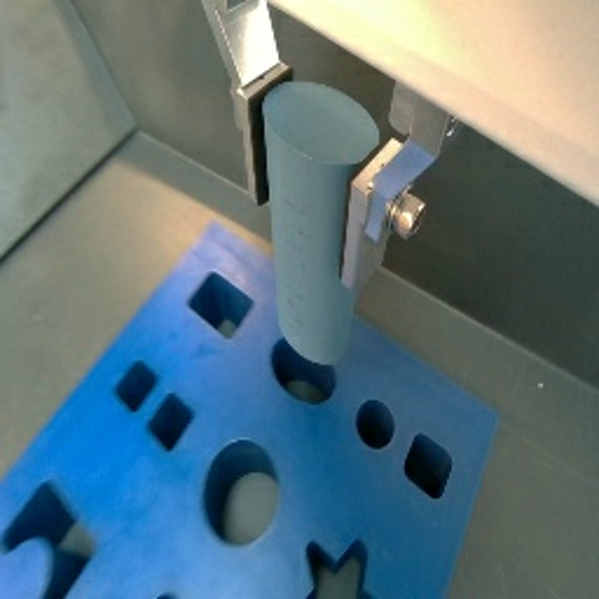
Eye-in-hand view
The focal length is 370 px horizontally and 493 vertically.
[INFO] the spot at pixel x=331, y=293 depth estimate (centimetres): 15
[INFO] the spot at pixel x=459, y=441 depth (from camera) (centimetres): 21
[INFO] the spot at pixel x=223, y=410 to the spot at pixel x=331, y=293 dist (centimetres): 11
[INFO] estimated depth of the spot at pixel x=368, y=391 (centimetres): 23
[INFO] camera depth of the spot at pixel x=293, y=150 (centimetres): 12
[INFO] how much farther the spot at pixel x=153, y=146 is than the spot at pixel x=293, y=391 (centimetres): 15
